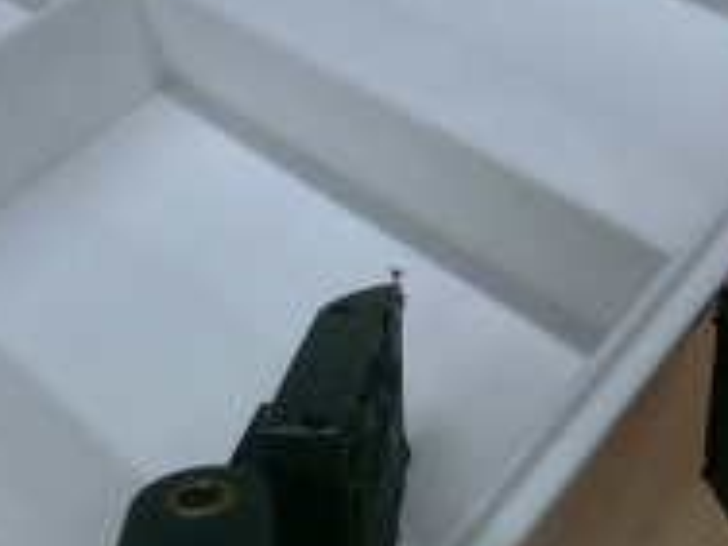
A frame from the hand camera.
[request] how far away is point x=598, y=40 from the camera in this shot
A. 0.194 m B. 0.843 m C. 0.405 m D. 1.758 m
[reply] A
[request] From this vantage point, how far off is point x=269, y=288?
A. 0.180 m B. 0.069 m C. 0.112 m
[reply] A
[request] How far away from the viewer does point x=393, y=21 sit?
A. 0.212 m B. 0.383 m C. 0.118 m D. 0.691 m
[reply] A
